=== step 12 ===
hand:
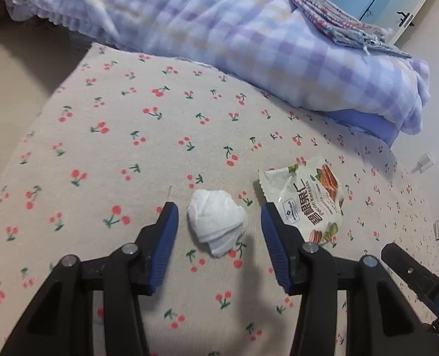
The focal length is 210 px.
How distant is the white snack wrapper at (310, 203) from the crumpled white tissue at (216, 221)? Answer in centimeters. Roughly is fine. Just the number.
8

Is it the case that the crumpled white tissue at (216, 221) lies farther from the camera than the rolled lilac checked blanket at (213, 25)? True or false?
False

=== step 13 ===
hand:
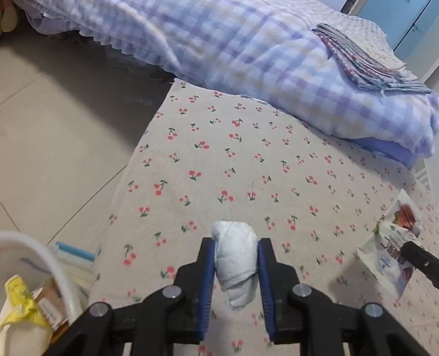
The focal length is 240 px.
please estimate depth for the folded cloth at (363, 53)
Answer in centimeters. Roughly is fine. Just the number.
35

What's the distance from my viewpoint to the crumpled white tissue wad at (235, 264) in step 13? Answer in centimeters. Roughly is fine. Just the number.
11

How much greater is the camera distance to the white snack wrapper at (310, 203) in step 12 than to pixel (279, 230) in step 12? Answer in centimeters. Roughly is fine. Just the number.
6

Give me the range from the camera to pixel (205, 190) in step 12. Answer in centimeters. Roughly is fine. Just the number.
14

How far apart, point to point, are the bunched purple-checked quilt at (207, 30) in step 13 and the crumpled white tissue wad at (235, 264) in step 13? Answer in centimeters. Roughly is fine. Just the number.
44

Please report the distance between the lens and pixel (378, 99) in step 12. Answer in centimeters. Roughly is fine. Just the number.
19

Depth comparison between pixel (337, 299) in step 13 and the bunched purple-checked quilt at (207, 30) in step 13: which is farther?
bunched purple-checked quilt at (207, 30) in step 13

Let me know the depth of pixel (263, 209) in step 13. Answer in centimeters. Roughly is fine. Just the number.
26

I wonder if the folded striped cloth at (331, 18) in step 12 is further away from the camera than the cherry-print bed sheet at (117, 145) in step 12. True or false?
True

